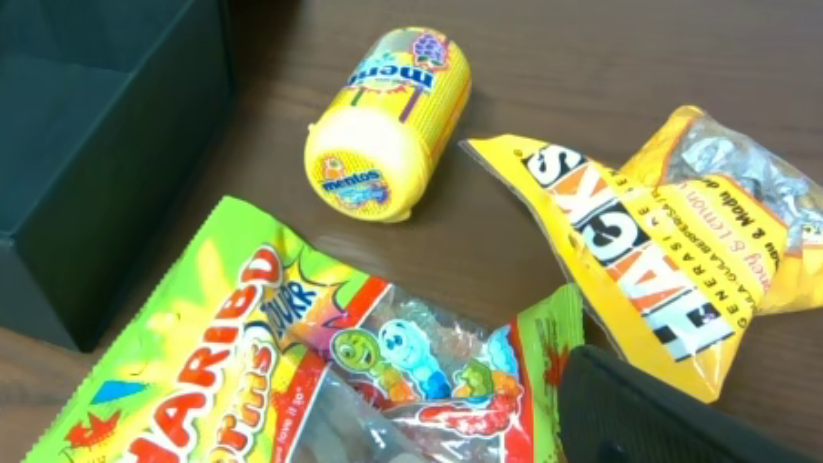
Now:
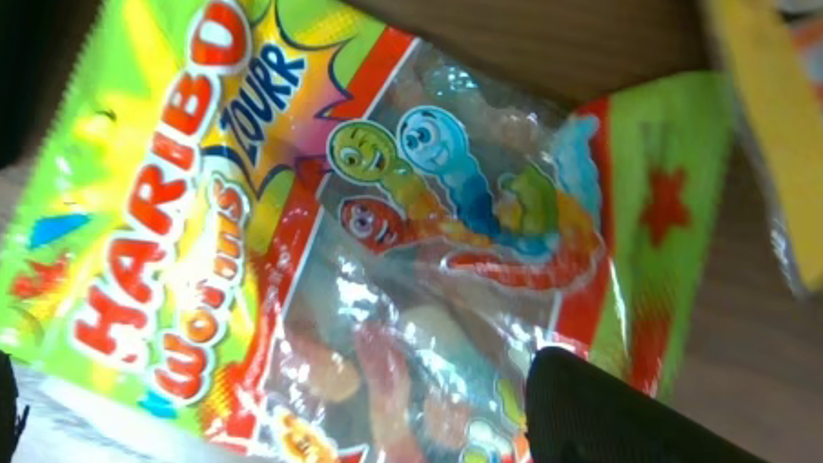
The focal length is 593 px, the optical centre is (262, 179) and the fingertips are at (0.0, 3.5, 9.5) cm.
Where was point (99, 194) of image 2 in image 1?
[157, 369]
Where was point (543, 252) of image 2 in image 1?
[486, 400]
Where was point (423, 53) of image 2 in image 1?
[396, 293]
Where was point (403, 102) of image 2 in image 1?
[383, 320]
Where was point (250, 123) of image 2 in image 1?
[278, 318]
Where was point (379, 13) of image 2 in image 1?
[365, 271]
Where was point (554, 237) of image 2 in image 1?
[492, 395]
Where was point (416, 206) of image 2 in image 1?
[395, 390]
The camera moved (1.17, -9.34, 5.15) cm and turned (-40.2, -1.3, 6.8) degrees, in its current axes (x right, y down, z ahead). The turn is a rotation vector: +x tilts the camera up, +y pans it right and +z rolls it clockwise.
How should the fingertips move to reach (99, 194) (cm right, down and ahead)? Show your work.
Match in image 1: (157, 369)
Lens distortion: small
With the camera's turn undone = (157, 369) rotated by (40.2, 1.3, -6.8) degrees = (167, -54)
Disparity in y = -54 - 194 = -248 px
Pixels from centre = -54 - 179 = -233 px
Depth = (focal length * move down - pixels from centre * move ahead) / disparity = (593 * (-9.34) - (-233) * 5.15) / (-248) = (-5538.62 - (-1199.95)) / (-248) = -4338.67 / (-248) = 17.5 cm
Right of the camera = (x - centre x) * depth / focal length = (99 - 262) * 17.5 / 593 = -4.8 cm
Down from the camera = (y - centre y) * depth / focal length = (194 - 179) * 17.5 / 593 = 0.4 cm
Offset = (right, down, depth) - fingertips = (-4.8, 0.4, 17.5) - (0.0, 3.5, 9.5) = (-4.8, -3.1, 8.0) cm
Between the fingers? no
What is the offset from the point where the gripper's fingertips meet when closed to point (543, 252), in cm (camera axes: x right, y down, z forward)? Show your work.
Match in image 1: (486, 400)
Lens distortion: small
With the camera's turn undone = (486, 400) rotated by (40.2, 1.3, -6.8) degrees = (504, -64)
Disparity in y = -64 - 252 = -316 px
Pixels from centre = -64 - 179 = -243 px
Depth = (focal length * move down - pixels from centre * move ahead) / disparity = (593 * (-9.34) - (-243) * 5.15) / (-316) = (-5538.62 - (-1251.45)) / (-316) = -4287.17 / (-316) = 13.6 cm
Right of the camera = (x - centre x) * depth / focal length = (543 - 262) * 13.6 / 593 = 6.4 cm
Down from the camera = (y - centre y) * depth / focal length = (252 - 179) * 13.6 / 593 = 1.7 cm
Offset = (right, down, depth) - fingertips = (6.4, 1.7, 13.6) - (0.0, 3.5, 9.5) = (6.4, -1.8, 4.1) cm
Between the fingers? no
